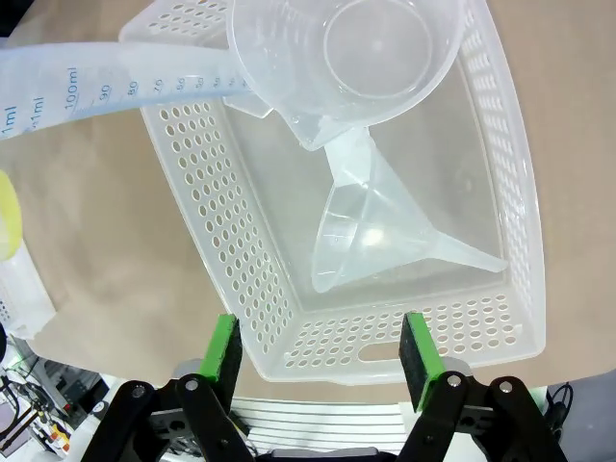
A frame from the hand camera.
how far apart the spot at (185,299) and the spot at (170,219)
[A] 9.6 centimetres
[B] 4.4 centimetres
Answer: A
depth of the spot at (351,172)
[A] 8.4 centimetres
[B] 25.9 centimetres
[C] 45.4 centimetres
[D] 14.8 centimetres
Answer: B
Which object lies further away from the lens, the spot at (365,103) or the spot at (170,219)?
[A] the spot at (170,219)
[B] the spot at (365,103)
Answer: A
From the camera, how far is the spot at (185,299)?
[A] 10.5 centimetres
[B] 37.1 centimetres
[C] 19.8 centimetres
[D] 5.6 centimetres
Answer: B
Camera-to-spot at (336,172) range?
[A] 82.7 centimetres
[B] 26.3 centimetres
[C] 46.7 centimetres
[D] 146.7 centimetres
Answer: B
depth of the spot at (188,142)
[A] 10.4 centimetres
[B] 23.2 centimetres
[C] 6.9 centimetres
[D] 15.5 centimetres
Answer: B
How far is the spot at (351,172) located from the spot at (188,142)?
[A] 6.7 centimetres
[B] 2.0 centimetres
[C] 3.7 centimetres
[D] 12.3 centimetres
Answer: D
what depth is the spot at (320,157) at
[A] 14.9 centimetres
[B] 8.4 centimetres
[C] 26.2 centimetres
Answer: C
